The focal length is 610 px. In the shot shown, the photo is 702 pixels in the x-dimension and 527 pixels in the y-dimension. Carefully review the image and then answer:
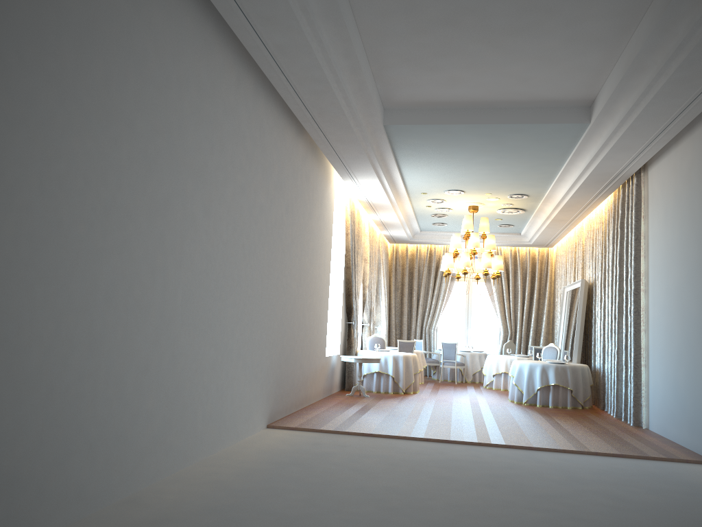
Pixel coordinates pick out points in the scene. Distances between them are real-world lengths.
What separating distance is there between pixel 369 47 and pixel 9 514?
577 centimetres

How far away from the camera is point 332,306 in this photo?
1288cm

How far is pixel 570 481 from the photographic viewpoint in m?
5.83

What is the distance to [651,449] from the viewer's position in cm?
760

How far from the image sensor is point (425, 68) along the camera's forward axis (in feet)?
24.8

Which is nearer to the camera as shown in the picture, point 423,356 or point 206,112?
point 206,112

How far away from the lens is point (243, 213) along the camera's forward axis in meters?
6.82

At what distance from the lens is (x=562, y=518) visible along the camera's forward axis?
15.1ft

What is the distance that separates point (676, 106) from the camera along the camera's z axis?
704 centimetres

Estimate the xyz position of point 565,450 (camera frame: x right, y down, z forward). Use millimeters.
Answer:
(2581, 2243, 7301)

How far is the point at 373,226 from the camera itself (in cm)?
1602

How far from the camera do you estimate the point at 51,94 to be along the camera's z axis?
3.59 m

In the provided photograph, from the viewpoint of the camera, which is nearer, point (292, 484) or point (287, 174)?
point (292, 484)

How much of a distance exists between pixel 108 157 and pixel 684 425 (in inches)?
302

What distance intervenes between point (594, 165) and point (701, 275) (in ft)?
9.13

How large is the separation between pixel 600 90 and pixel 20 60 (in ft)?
22.6

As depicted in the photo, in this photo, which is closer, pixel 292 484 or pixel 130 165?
pixel 130 165

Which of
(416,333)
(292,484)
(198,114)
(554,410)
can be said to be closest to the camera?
(292,484)

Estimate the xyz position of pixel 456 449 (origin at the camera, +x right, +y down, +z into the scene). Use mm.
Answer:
(1242, 2188, 7174)

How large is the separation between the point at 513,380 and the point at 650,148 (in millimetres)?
5510

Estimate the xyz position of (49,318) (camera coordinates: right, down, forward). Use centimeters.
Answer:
(-181, 33, 365)

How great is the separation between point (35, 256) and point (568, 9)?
5327 millimetres

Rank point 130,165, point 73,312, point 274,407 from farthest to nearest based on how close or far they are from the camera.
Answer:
point 274,407 > point 130,165 > point 73,312
